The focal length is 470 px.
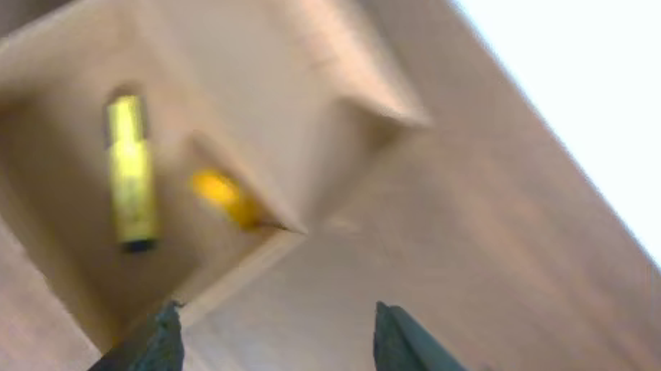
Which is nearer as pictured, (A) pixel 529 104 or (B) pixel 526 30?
(B) pixel 526 30

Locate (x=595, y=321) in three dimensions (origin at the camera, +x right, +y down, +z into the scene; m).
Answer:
(0.270, 0.139, 0.517)

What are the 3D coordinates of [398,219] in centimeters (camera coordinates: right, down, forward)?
(6.1, 3.0, 44.1)

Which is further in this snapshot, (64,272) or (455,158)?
(455,158)

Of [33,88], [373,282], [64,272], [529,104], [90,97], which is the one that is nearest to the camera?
[64,272]

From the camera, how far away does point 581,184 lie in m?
0.52

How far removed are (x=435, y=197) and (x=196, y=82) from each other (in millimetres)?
259

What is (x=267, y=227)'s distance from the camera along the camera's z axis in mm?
337

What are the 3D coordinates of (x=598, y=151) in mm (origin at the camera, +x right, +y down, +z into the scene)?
(265, -35, 493)

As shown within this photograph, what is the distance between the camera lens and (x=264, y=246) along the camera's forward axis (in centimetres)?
29.9

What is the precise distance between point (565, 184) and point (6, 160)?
20.41 inches

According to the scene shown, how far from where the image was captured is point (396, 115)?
1.261 feet

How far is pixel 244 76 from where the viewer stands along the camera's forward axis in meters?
0.32

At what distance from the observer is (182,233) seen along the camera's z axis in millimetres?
372

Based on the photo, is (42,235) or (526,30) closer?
(42,235)

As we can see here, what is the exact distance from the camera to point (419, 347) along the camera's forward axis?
0.251ft

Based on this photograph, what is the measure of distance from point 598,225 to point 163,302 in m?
0.44

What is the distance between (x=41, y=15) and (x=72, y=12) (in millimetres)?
105

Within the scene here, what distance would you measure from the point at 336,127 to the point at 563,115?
0.26 metres

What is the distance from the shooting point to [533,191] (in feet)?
1.62

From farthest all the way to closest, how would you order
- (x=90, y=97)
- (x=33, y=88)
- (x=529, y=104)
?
(x=529, y=104) > (x=90, y=97) > (x=33, y=88)

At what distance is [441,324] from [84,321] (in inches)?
12.32

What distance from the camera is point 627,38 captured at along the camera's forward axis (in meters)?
0.38
